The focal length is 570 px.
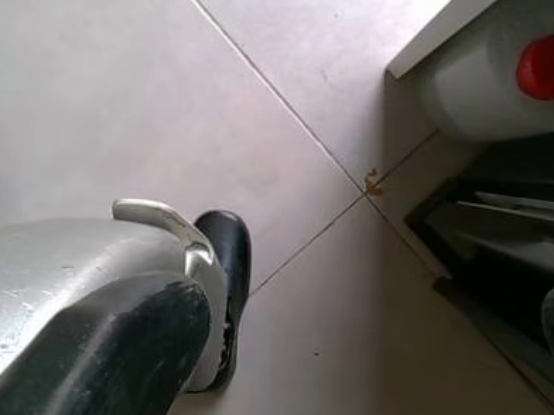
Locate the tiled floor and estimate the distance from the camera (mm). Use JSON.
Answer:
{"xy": [139, 62], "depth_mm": 615}

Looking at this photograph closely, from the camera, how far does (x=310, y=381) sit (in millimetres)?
641

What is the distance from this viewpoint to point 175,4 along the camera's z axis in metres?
0.61

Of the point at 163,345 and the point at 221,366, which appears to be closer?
the point at 163,345

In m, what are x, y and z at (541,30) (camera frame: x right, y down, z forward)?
(0.173, -0.115, 0.363)

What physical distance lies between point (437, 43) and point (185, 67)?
0.28m

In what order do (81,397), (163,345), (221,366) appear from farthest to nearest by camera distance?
(221,366) → (163,345) → (81,397)

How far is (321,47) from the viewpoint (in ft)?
2.02

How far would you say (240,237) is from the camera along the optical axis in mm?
613

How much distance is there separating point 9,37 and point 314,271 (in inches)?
15.70

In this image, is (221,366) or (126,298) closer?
(126,298)

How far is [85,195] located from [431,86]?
376 mm

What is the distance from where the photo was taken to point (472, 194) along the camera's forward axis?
553 millimetres

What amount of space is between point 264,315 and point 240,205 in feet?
0.42

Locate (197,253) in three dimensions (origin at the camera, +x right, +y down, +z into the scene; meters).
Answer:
(-0.048, 0.029, 0.350)

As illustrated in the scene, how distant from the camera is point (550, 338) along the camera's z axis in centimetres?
10.1

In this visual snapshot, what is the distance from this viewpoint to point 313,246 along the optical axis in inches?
24.90

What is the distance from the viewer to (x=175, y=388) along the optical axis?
9.5cm
